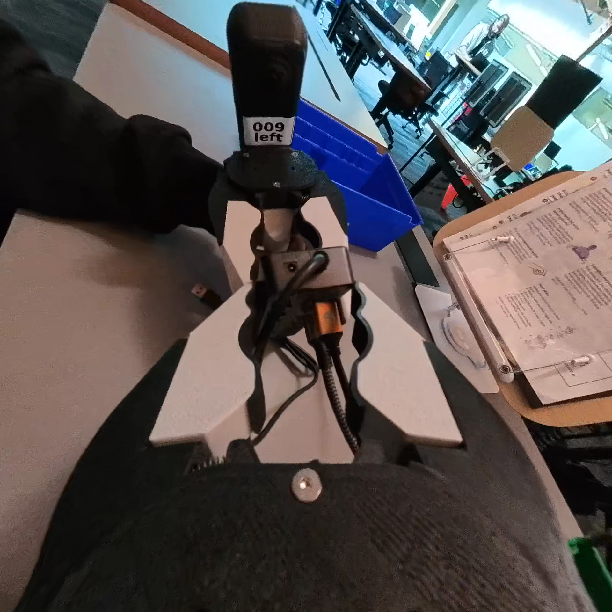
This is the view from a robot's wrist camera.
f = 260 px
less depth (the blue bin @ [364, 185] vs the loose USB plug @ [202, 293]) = loose USB plug
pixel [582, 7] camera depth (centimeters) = 406.9
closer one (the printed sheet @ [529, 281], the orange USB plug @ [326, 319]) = orange USB plug
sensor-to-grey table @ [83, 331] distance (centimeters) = 21.5
